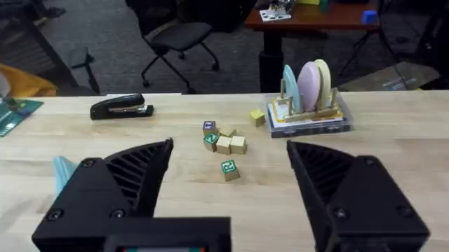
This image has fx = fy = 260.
Determine whether the fabric located at (x=29, y=86) or the black stapler is closer to the camera. black stapler
What's the physical length of the black stapler in inches? Digits only. 6.3
Based on this photo, what's the distance between the fabric located at (x=29, y=86) and the black stapler located at (x=123, y=107) in inches? Digits only. 36.4
